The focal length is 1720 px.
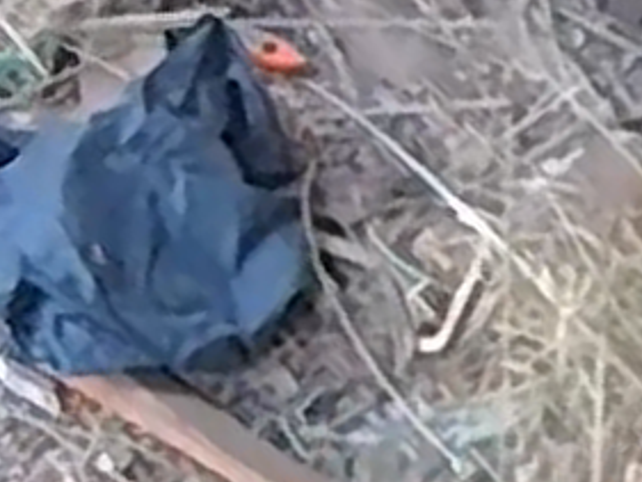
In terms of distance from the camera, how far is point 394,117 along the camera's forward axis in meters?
1.100

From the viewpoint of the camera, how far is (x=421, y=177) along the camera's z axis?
1.074 m

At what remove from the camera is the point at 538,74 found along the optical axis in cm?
113.4

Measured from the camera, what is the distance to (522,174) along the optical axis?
106.0 centimetres

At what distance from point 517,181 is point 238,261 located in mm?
186

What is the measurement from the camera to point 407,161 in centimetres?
108.4

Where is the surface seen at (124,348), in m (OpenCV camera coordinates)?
(-0.107, 0.059, 0.936)

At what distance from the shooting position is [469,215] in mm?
1060

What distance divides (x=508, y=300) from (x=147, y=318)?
0.212 meters

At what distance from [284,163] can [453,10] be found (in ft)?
0.624

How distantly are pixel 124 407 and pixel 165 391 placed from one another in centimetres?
2.5

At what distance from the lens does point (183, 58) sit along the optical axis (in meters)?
1.020

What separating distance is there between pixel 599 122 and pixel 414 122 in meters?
0.117

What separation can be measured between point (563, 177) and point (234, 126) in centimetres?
20.5

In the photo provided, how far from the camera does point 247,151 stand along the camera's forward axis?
1.011 m

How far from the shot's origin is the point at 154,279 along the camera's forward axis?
3.115ft

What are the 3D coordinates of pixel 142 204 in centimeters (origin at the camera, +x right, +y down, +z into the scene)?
(-10.2, -2.1, 97.6)

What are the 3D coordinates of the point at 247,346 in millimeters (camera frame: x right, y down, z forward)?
(-41, 59, 970)

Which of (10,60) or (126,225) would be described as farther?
(10,60)
